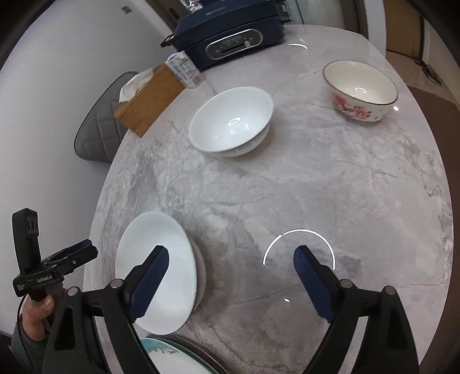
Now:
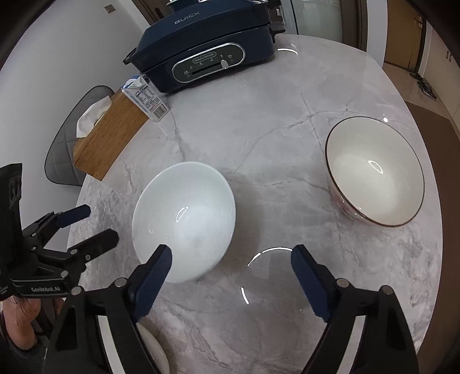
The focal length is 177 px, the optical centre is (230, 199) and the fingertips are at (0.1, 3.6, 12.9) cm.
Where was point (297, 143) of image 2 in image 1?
[308, 86]
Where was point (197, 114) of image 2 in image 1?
[230, 78]
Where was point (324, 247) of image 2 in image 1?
[338, 140]
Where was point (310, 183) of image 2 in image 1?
[320, 106]
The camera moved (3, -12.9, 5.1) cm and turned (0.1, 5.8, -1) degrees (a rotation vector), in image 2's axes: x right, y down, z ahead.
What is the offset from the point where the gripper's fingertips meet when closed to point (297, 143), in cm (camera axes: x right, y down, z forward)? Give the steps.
Match in image 1: (308, 86)
Lens distortion: too large to triangulate
Depth by eye ≈ 21.4 cm
Right of the camera ≈ 8.9 cm
Down from the camera ≈ -7.4 cm
From the fingertips = (right, down, depth) − fingertips = (8.9, -7.4, 21.4) − (0.1, 3.6, 12.9) = (8.8, -11.0, 8.5) cm
If I closed now, would that point be between the fingertips? no
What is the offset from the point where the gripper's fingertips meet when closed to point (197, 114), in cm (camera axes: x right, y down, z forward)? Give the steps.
Match in image 1: (230, 78)
Lens distortion: too large to triangulate
Depth by eye ≈ 29.9 cm
Right of the camera ≈ -6.0 cm
Down from the camera ≈ -15.8 cm
From the fingertips = (right, down, depth) − fingertips = (-6.0, -15.8, 29.9) − (0.1, 3.6, 12.9) = (-6.1, -19.4, 17.0) cm
If I closed now, would that point be between the fingertips? no
